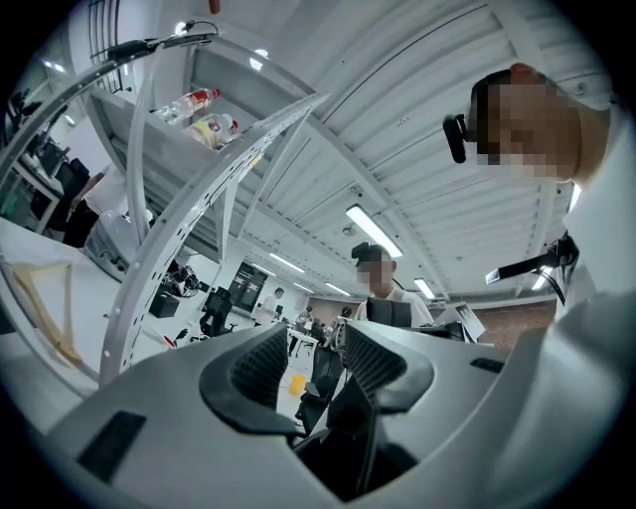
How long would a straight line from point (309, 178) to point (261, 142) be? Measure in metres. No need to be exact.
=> ~2.05 m
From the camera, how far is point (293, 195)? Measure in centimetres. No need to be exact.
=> ~253 cm
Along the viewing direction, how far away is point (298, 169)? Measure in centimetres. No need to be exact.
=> ~199 cm
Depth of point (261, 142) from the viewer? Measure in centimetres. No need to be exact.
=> ~25 cm
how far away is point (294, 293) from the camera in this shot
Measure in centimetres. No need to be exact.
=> ~507 cm
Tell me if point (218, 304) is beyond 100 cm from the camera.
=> yes
